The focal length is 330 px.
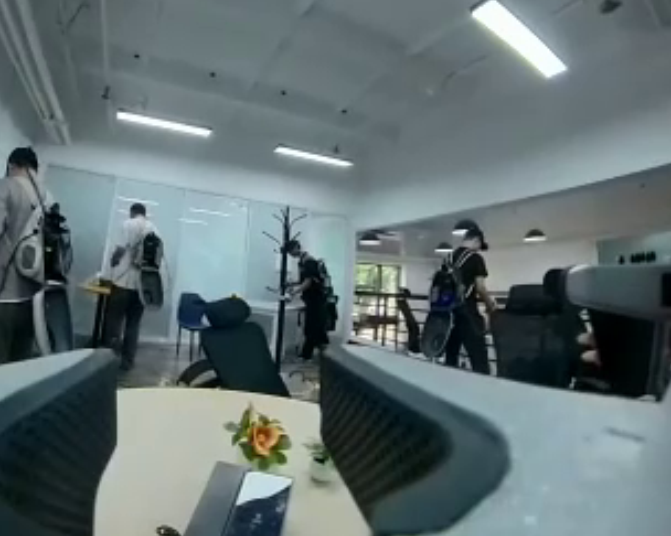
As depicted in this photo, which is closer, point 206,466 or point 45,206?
point 206,466

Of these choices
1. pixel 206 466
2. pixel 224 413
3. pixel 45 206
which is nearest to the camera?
pixel 206 466

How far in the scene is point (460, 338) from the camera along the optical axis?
3.374m

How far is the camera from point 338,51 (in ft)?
11.411

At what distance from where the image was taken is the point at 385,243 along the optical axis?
21.148 feet

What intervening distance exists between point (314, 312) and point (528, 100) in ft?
12.834

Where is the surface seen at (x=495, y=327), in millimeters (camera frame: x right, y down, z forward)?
(953, 368, 2065)

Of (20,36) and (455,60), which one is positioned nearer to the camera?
(20,36)

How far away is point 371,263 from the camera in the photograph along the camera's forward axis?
6505mm

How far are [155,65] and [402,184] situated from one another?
4249 mm

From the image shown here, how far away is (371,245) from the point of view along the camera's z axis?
254.28 inches

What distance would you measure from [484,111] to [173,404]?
5.040 m

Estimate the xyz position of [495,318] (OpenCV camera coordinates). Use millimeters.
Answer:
(960, 320, 2083)

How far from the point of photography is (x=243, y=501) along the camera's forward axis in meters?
0.413

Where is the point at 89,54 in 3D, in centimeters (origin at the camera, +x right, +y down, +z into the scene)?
(-285.3, -254.9, 270.4)

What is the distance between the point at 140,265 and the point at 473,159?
4460 millimetres

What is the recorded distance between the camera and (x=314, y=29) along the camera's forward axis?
3.018m

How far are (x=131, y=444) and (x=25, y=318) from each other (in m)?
1.259

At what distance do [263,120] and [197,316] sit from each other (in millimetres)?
3173

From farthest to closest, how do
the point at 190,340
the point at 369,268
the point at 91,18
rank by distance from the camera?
the point at 369,268
the point at 190,340
the point at 91,18

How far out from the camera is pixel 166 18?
254.6 cm

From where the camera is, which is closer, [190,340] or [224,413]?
[224,413]

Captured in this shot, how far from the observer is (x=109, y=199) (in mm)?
3871
